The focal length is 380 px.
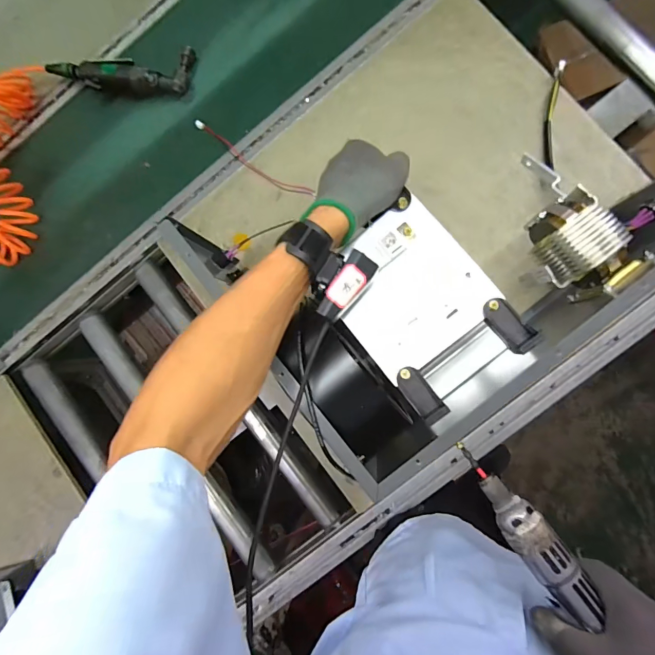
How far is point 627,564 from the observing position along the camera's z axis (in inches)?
49.64

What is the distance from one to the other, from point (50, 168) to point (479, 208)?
811 millimetres

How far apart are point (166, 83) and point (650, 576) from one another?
76.75 inches

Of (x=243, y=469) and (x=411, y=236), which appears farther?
(x=243, y=469)

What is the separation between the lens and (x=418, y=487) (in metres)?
0.632

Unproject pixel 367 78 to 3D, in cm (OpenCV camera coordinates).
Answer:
(7.0, -43.3, 66.1)

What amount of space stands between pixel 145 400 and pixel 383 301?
248 mm

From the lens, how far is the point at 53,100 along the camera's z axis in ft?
2.519

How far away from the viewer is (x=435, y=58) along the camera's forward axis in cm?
64.2

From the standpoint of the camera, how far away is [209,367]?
271 millimetres

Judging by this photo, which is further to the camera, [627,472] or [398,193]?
[627,472]

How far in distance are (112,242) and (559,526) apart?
155.4 centimetres

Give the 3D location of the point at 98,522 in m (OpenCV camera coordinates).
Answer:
(-0.125, 0.107, 0.210)

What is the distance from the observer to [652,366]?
121.9cm

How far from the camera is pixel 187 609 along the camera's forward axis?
181mm

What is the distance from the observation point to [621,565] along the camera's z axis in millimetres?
1266

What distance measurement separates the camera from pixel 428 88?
64.7 cm

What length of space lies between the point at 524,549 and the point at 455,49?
2.409 feet

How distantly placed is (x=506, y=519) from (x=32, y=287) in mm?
866

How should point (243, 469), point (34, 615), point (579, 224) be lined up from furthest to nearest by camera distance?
point (243, 469), point (579, 224), point (34, 615)

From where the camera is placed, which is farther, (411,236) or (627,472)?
(627,472)

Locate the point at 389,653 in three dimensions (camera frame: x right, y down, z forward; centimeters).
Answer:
(4.1, 21.7, 25.4)

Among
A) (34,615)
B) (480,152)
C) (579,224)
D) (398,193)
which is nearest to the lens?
(34,615)
